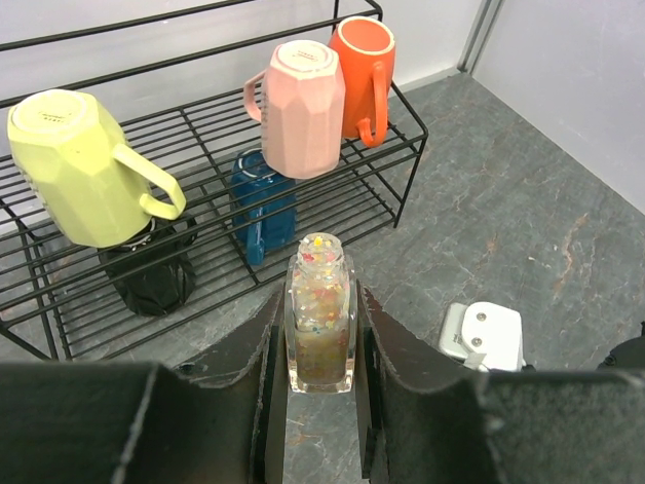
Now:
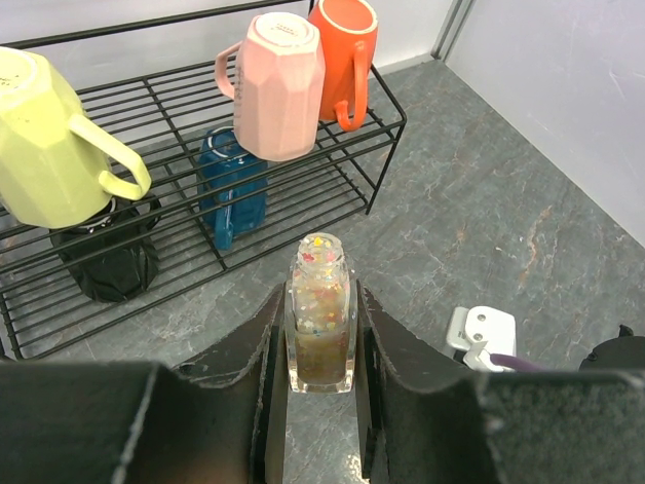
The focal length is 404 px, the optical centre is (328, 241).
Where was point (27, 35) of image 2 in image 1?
[80, 77]
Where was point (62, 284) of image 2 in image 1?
[109, 299]
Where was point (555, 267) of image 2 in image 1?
[593, 276]
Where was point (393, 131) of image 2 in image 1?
[416, 144]
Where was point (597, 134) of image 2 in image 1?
[634, 137]
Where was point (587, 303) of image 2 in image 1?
[631, 313]
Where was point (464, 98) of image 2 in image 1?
[492, 108]
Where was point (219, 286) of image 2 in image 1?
[252, 300]
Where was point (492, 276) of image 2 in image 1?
[525, 287]
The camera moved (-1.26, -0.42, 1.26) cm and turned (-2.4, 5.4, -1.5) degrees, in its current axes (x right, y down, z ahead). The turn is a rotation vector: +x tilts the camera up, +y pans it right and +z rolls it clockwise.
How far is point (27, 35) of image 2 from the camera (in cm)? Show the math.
Same point in image 1: (80, 77)
Lens distortion: small
Without the rotation = (80, 77) rotated by (2.4, -5.4, 1.5) degrees = (24, 38)
Disparity in x = 24 - 27 = -3 px, too small to triangulate
Depth by eye ≈ 40.3 cm
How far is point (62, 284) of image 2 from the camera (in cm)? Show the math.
Same point in image 1: (109, 299)
Lens distortion: small
Without the rotation = (109, 299) rotated by (2.4, -5.4, 1.5) degrees = (57, 278)
Disparity in y = 278 - 284 = -6 px, too small to triangulate
Depth by eye ≈ 42.7 cm
